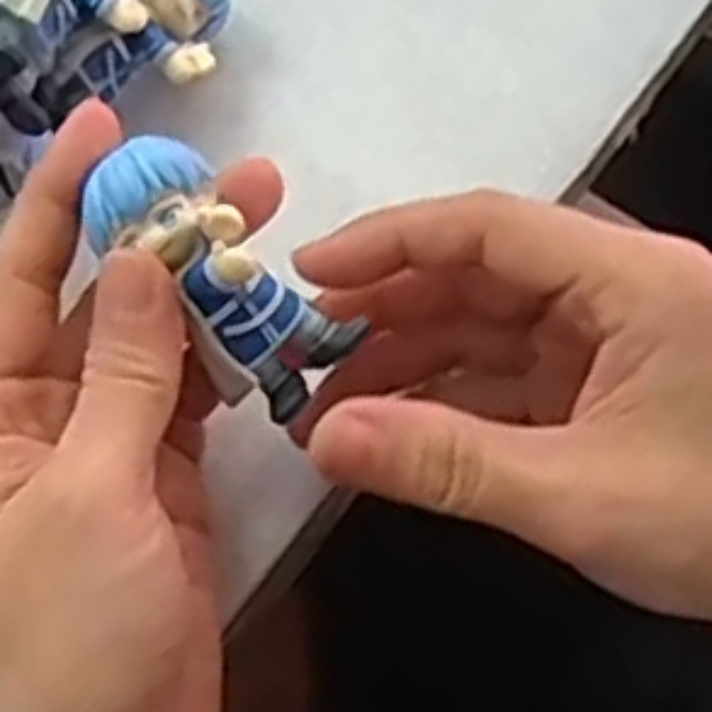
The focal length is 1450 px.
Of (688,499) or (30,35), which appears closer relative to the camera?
(688,499)

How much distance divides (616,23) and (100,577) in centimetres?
21.4

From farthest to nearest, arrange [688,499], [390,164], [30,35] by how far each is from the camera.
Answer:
[390,164] → [30,35] → [688,499]

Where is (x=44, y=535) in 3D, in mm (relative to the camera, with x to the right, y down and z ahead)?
(-56, 33, 258)

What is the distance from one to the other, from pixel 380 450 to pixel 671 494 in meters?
0.055

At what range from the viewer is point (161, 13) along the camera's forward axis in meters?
0.365

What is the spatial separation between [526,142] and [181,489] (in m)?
0.130

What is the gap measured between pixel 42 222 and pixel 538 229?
99mm

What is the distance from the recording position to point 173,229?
281 millimetres

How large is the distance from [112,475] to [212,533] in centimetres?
5.8

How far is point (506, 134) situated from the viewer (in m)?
0.372

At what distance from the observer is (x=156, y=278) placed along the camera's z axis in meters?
0.280

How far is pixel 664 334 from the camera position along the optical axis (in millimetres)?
285

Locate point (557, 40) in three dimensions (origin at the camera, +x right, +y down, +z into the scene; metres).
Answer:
(0.052, -0.083, 0.386)

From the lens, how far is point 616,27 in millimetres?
387

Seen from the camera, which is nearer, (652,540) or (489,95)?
(652,540)

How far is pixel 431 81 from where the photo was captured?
38.2 centimetres

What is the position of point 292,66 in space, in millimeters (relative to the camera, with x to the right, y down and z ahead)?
(-17, -77, 384)

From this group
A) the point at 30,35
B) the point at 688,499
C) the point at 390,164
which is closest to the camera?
the point at 688,499

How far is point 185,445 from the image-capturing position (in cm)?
32.2

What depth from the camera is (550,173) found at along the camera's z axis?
0.367 meters

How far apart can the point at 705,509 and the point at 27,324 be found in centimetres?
13.5

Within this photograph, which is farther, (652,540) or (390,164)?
(390,164)
